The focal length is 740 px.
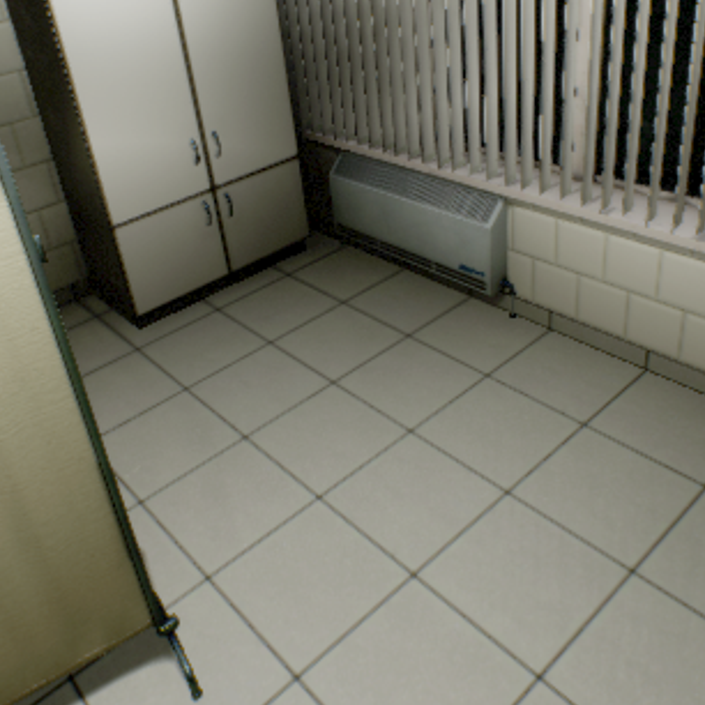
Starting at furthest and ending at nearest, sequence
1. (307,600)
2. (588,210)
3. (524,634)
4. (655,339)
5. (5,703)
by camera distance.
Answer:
1. (655,339)
2. (588,210)
3. (307,600)
4. (524,634)
5. (5,703)

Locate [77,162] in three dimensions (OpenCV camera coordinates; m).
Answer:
(-1.39, -0.97, 3.59)

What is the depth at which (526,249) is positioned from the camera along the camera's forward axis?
354 cm

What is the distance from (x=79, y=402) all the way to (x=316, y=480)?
4.29ft

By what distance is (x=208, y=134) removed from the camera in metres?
3.78

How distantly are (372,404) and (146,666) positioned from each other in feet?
4.53

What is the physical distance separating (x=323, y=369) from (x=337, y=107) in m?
1.50

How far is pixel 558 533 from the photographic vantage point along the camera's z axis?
8.77 feet

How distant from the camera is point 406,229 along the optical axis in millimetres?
3942

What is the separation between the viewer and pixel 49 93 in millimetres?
3465

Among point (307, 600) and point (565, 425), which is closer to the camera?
point (307, 600)

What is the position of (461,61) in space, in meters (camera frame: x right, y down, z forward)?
(0.54, -1.45, 3.50)

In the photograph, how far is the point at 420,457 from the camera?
304 centimetres

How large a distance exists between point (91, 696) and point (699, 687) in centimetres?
176

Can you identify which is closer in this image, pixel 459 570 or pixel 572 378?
pixel 459 570

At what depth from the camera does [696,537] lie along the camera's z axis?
2.60 meters

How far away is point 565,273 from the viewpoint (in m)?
3.43

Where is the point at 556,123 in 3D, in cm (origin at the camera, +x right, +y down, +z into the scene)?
(93, -106, 327)

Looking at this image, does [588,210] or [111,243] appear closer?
[588,210]

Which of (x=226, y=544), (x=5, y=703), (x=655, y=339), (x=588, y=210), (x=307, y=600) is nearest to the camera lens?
(x=5, y=703)

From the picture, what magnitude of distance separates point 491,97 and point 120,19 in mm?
1744

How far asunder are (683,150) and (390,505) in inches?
66.4

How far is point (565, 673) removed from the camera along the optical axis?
2273 millimetres
